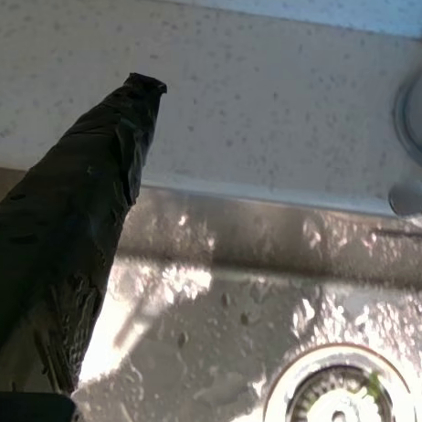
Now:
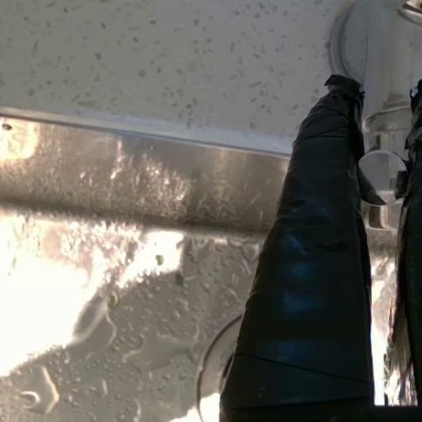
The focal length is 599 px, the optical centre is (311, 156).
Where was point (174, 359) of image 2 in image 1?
[240, 396]
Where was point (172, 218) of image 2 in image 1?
[238, 263]
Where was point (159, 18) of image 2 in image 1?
[243, 93]
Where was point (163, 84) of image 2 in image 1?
[248, 152]
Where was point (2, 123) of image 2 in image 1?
hidden
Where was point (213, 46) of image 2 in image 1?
[291, 116]
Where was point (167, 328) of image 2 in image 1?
[234, 366]
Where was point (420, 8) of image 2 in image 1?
out of view
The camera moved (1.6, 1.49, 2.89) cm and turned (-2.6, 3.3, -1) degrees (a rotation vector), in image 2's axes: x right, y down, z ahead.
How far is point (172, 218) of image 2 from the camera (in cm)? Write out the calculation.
Same point in image 1: (238, 263)
Lens distortion: small
Corrected for the turn = (238, 263) rotated by (2.6, -3.3, 1) degrees = (202, 234)
Shift in x = 202 − 172 = 30 px
Pixels from centre = 202 − 311 = -109 px
Depth = (focal length × move right − pixels from centre × move ahead) / shift = (599 × 1.6 − (-109) × 2.89) / 30 = (958.4 − (-315.01)) / 30 = 1273.41 / 30 = 42.4 cm
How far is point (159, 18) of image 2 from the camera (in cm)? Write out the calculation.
Same point in image 1: (243, 93)
Lens distortion: small
Corrected for the turn = (243, 93) rotated by (2.6, -3.3, 1) degrees = (209, 63)
Shift in x = 209 − 159 = 50 px
Pixels from centre = 209 − 311 = -102 px
Depth = (focal length × move right − pixels from centre × move ahead) / shift = (599 × 1.6 − (-102) × 2.89) / 50 = (958.4 − (-294.78)) / 50 = 1253.18 / 50 = 25.1 cm
